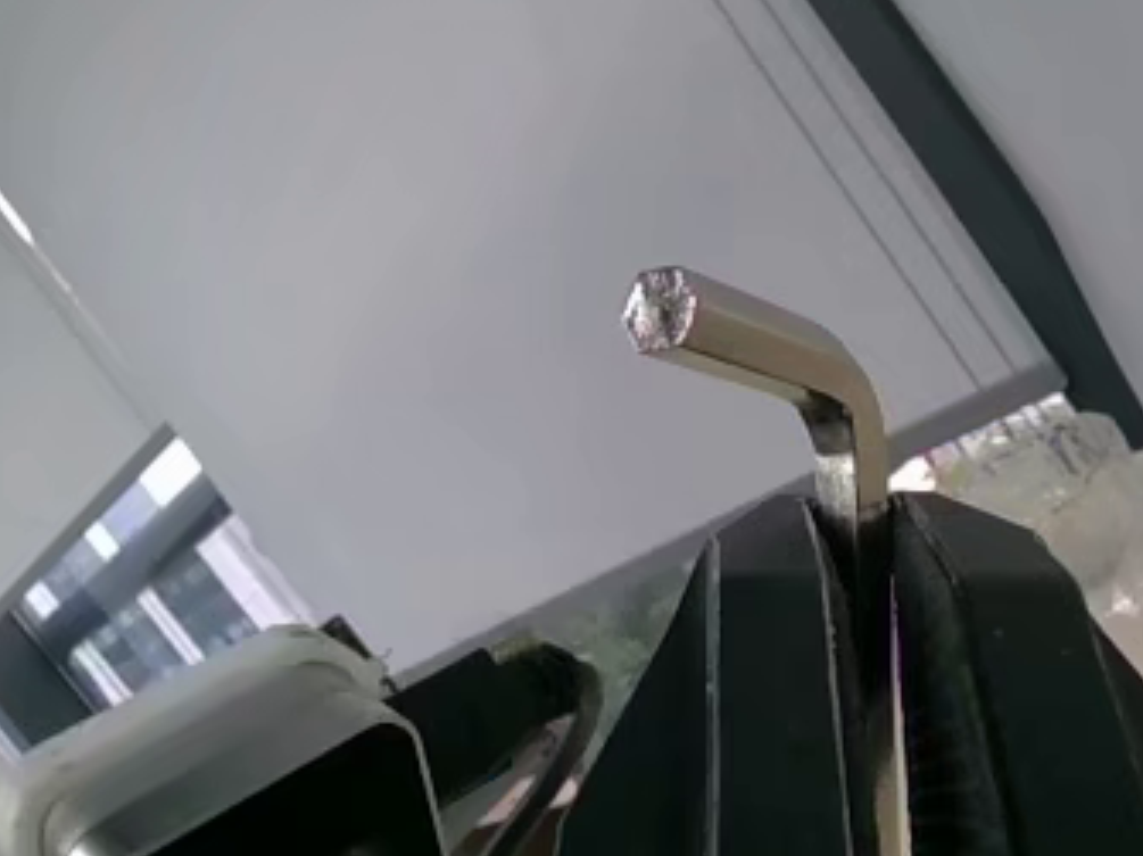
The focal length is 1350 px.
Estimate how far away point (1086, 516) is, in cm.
60.9
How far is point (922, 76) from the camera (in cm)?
101.3
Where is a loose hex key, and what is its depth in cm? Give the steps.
Pixel: (783, 349)
Opposite edges: (646, 270), (889, 468)
Apparent size = sqrt((889 - 646)^2 + (468 - 270)^2) = 313 px
Real size ≈ 2.2 cm
Distance = focal length * real size / apparent size = 1350 * 2.2 / 313 = 9.5 cm
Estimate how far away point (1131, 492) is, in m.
0.618
